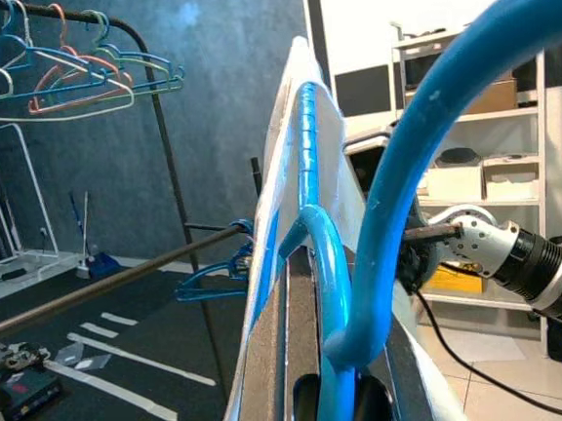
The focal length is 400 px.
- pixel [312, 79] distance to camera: 18.1 cm
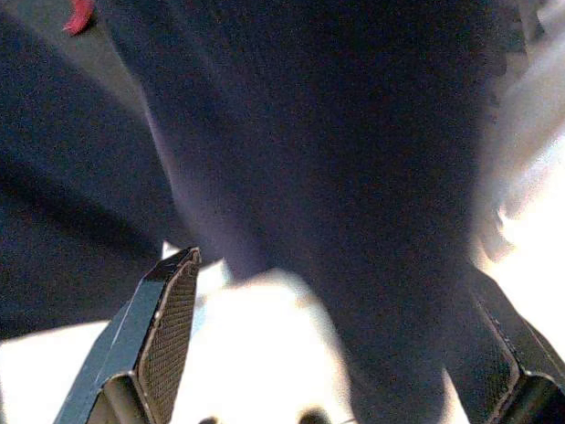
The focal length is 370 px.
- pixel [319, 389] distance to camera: 69.4 cm
